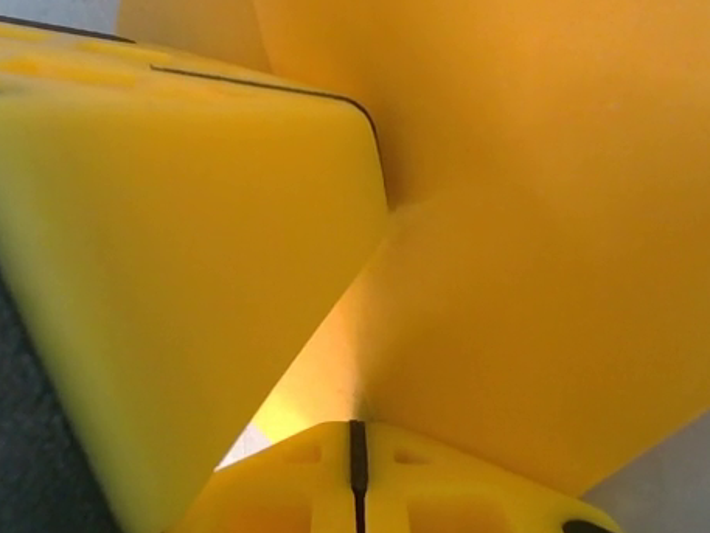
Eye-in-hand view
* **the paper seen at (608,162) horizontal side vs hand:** right
